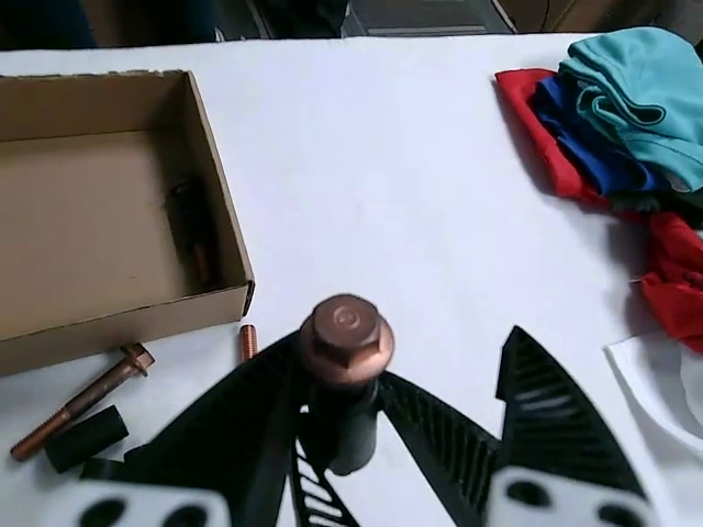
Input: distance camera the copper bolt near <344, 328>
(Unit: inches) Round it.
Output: 4
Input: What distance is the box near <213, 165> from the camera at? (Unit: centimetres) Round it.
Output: 30
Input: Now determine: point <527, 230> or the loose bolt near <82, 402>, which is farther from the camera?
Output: point <527, 230>
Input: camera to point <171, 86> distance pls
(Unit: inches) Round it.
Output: 13
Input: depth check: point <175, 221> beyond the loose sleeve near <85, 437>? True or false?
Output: True.
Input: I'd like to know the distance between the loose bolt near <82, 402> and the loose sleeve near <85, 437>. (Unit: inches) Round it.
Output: 1
